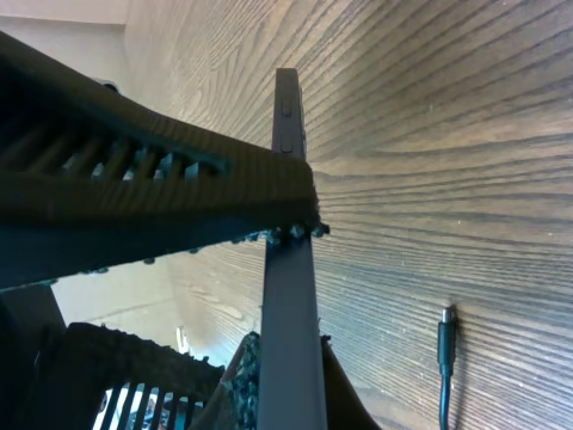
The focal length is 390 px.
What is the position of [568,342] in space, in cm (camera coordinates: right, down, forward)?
(11.3, 5.1, 15.0)

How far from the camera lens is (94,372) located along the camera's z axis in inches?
4.93

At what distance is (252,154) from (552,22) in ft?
0.43

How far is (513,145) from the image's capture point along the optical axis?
15.4 cm

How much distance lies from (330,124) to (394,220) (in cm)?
8.0

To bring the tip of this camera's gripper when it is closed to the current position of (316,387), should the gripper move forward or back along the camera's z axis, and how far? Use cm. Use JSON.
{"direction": "back", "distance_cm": 3.9}

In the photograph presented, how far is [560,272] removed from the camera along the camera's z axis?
0.15 meters

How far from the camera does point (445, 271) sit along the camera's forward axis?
0.647 ft

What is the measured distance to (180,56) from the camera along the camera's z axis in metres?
0.51

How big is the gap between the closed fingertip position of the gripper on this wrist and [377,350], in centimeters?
18.5

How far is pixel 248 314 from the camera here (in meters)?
0.47

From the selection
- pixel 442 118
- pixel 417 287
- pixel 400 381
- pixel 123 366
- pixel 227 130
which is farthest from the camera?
pixel 227 130

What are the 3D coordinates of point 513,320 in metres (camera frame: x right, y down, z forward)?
(0.102, 0.047, 0.169)

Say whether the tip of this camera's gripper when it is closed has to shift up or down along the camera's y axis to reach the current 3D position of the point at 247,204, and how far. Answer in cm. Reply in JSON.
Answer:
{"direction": "up", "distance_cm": 3.6}

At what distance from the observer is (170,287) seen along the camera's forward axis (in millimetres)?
905

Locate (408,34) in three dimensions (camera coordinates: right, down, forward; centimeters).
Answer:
(6.0, -8.9, 18.8)

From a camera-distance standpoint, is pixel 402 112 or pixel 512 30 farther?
pixel 402 112

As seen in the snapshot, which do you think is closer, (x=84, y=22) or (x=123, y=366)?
(x=123, y=366)

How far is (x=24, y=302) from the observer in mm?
113

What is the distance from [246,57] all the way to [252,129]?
0.06 metres

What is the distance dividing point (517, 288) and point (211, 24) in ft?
1.22

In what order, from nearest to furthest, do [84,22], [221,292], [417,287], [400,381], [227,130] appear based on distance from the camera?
1. [417,287]
2. [400,381]
3. [227,130]
4. [221,292]
5. [84,22]

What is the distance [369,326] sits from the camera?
263 millimetres

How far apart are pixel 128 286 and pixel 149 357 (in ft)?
2.65

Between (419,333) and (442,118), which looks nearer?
(442,118)

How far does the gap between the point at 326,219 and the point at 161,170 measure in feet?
0.73

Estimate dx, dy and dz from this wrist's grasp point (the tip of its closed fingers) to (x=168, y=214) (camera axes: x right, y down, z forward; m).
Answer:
(-0.019, -0.035, -0.040)
